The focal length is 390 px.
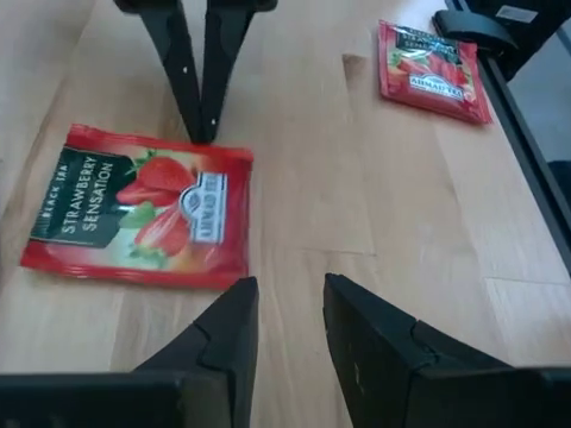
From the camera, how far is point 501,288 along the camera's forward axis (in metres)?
0.165

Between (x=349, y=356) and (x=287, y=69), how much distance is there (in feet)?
0.548

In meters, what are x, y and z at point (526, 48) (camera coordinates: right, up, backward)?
(0.295, 0.204, -0.499)

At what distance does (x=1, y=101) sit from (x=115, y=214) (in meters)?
0.079

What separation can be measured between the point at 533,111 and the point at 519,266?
6.238ft

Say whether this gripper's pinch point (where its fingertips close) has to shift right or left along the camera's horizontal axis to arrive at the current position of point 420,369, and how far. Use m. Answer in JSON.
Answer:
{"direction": "right", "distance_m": 0.020}

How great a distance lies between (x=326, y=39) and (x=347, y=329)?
0.654 feet

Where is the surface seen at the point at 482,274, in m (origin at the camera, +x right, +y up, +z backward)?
(0.081, -0.025, -0.167)

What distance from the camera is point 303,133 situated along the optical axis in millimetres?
187

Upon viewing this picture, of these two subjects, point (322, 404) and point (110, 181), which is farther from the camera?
point (110, 181)

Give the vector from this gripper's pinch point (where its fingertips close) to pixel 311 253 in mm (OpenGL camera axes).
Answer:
(9, 5, -42)

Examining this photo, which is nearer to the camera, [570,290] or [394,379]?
[394,379]

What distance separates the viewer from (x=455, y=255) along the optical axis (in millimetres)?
169

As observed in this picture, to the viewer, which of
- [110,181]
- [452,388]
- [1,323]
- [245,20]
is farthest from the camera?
[245,20]

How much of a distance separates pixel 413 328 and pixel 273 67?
0.566 ft

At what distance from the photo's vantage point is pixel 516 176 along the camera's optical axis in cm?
20.7

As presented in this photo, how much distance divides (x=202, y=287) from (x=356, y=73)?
15.6cm

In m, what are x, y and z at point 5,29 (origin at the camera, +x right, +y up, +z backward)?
(-0.139, 0.092, -0.179)

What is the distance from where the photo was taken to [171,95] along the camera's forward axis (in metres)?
0.181

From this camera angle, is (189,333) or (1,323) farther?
(1,323)

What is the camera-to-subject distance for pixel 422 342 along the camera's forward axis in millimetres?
68

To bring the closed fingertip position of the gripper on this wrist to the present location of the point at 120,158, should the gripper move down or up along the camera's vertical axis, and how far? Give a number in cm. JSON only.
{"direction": "up", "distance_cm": 4.3}

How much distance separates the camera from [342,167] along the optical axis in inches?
7.10

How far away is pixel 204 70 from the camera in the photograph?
167 millimetres

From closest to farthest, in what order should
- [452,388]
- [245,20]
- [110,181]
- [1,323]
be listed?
[452,388] < [1,323] < [110,181] < [245,20]

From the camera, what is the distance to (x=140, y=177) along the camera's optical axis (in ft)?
0.493

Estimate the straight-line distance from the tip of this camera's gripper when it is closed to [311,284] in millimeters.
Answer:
36
